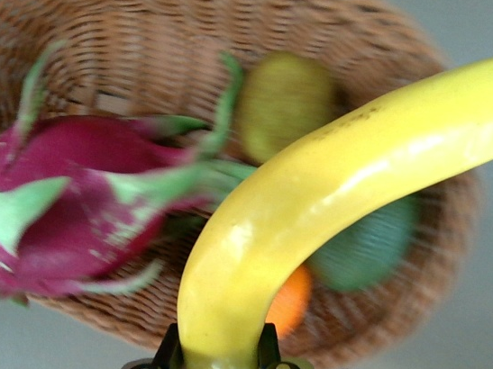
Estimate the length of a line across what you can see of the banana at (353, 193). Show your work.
Physical size: about 15.1 cm
Opposite edges: (186, 364), (484, 60)
Size in pixels = sqrt((484 - 186)^2 + (364 - 60)^2) = 426 px
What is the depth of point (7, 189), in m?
0.17
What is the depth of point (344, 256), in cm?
19.6
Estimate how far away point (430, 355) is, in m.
0.29
